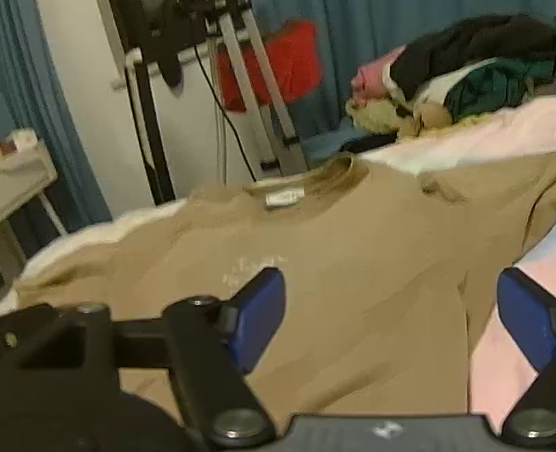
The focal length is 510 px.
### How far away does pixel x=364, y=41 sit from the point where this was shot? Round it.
about 69in

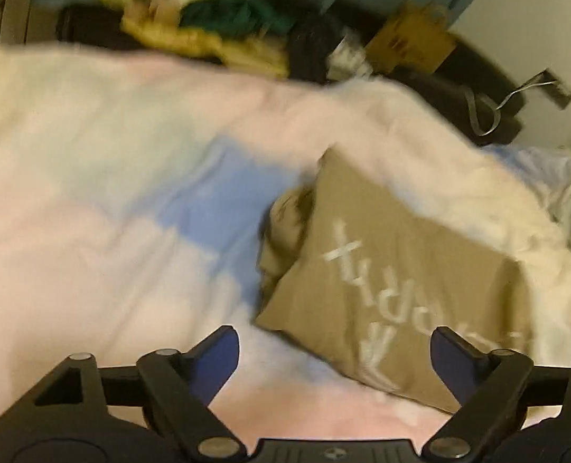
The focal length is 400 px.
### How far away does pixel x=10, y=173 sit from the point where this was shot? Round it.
about 10in

